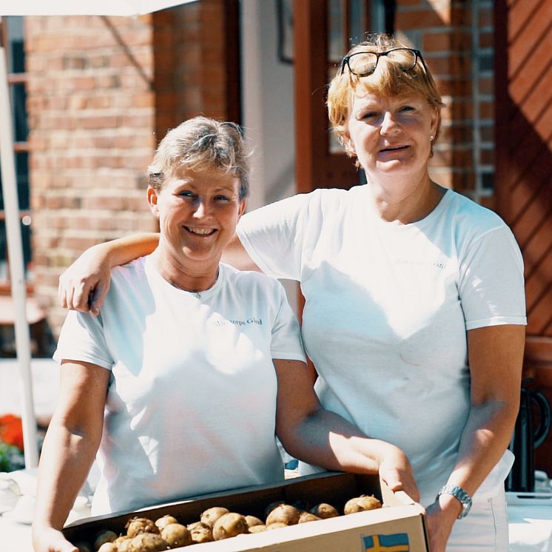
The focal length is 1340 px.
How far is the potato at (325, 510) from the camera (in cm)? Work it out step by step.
Edges: (311, 512), (336, 509)
Actual size ≈ 3.9 cm
Apparent size = √((336 − 311)² + (512 − 509)²) = 25 px
Depth = focal length × actual size ÷ apparent size = 1340 × 3.9 ÷ 25 = 209.0 cm
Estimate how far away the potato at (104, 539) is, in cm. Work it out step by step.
Edges: (95, 540), (115, 540)
Actual size ≈ 3.1 cm
Apparent size = 115 − 95 = 20 px
Depth = focal length × actual size ÷ apparent size = 1340 × 3.1 ÷ 20 = 207.7 cm
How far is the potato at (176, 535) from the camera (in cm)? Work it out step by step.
Edges: (161, 535), (191, 535)
Actual size ≈ 4.4 cm
Apparent size = 191 − 161 = 30 px
Depth = focal length × actual size ÷ apparent size = 1340 × 4.4 ÷ 30 = 196.5 cm
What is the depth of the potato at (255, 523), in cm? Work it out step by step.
Edges: (246, 522), (263, 522)
Actual size ≈ 2.6 cm
Apparent size = 263 − 246 = 17 px
Depth = focal length × actual size ÷ apparent size = 1340 × 2.6 ÷ 17 = 204.9 cm
